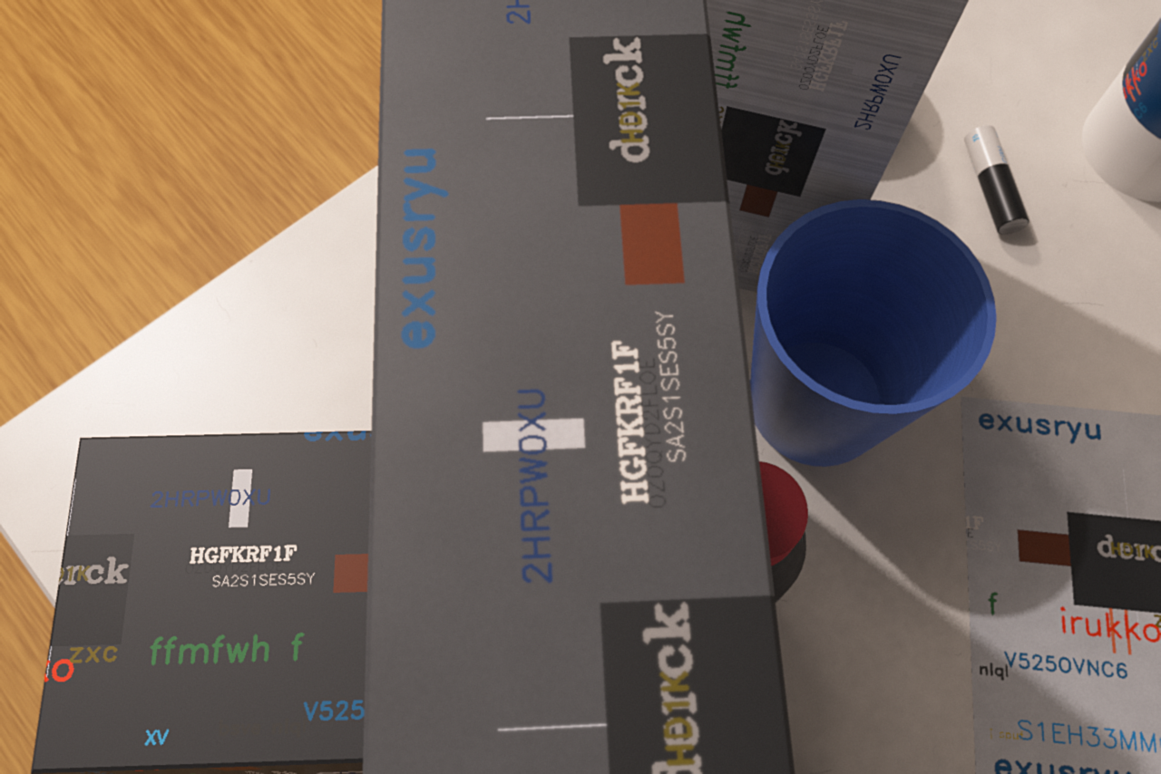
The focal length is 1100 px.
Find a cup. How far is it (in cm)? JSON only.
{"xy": [863, 328], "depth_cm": 45.3}
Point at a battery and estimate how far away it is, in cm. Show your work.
Location: (996, 179)
Edges: (976, 127), (1015, 231)
Apparent span = sqrt((1015 - 976)^2 + (231 - 127)^2) = 111 px
Real span ≈ 5.3 cm
Distance = focal length * real span / apparent span = 1100 * 5.3 / 111 = 52.5 cm
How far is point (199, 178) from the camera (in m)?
1.21
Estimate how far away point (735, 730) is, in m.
0.14
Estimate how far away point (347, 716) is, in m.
0.22
